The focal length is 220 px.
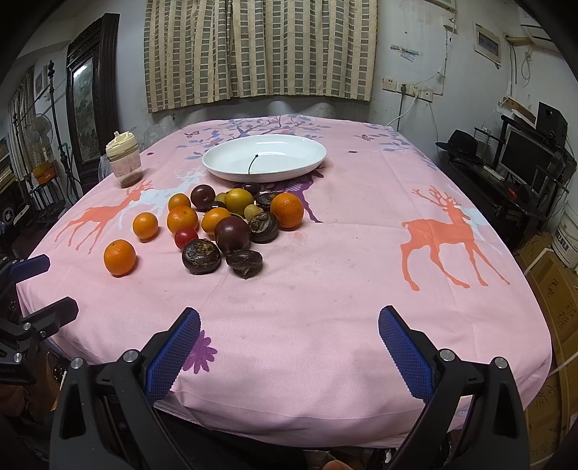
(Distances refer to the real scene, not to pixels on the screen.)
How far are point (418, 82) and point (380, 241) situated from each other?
136.0 centimetres

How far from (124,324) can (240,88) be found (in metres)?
1.223

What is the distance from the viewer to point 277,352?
0.486 ft

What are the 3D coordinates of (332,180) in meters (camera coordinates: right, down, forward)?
(0.076, -0.120, 0.389)

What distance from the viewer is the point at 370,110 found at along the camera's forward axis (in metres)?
1.095

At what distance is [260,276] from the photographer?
0.721 ft

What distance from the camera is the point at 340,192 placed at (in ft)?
1.167

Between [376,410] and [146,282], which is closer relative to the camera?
[376,410]

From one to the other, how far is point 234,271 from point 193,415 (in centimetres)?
14.9

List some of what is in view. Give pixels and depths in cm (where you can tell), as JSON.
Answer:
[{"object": "dark framed cabinet", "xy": [90, 89]}, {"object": "dark fruits", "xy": [201, 257], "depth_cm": 21.6}]

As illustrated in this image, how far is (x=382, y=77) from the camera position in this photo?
944mm

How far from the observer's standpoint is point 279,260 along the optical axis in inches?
9.35

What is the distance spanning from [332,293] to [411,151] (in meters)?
0.539

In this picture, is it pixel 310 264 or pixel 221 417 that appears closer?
pixel 221 417

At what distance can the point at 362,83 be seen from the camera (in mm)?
908

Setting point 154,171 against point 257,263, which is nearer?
point 257,263

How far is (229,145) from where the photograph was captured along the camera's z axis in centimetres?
48.8

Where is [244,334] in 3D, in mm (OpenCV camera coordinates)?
(-35, 67, 159)
